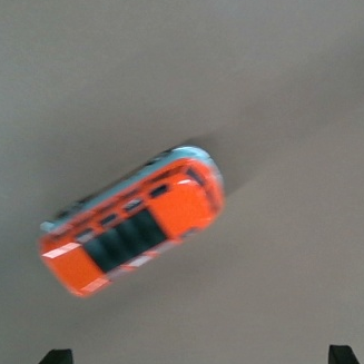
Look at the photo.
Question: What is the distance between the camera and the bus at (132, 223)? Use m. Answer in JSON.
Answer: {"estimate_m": 0.256}

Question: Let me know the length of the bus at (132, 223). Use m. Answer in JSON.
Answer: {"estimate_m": 0.120}

